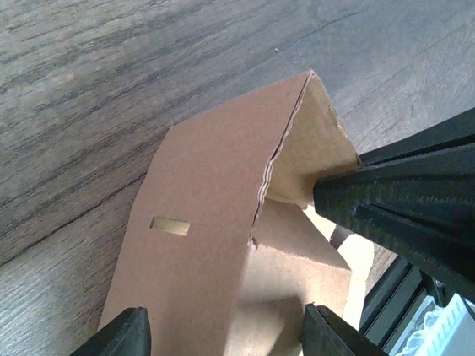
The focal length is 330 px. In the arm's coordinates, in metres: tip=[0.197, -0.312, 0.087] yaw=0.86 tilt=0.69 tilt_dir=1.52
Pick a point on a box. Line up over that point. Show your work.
Box: pixel (203, 245)
Going straight down, the gripper lands at: (226, 325)
Error right in the image ≈ -0.005 m
Error up in the image ≈ 0.023 m
Image right, in the arm's axes = (cos(yaw), sin(yaw)) = (cos(0.86), sin(0.86)) = (0.652, 0.758)
Image up, in the arm's axes = (-sin(yaw), cos(yaw)) = (-0.758, 0.652)
Move = error right * image right + error up * image up = -0.005 * (0.652, 0.758) + 0.023 * (-0.758, 0.652) = (-0.021, 0.011) m
Goal = tip + move = (0.197, -0.312) + (-0.021, 0.011) = (0.176, -0.301) m
Length of the move = sqrt((-0.021)^2 + 0.011^2) = 0.024 m
Lined up already (within 0.02 m)? 0.024 >= 0.02, so no
